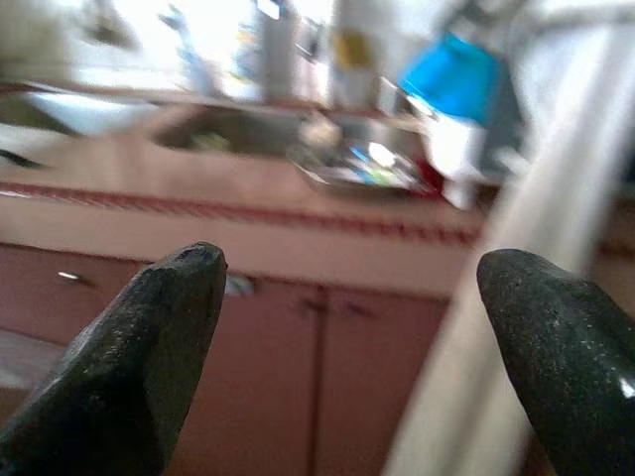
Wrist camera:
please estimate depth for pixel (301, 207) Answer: About 0.408 m.
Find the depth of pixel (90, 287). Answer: About 0.522 m.
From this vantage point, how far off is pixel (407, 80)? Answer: About 0.461 m.
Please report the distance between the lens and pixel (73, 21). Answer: About 0.835 m.
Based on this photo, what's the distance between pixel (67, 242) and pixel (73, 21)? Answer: About 0.639 m.
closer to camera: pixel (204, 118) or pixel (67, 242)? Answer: Pixel (67, 242).
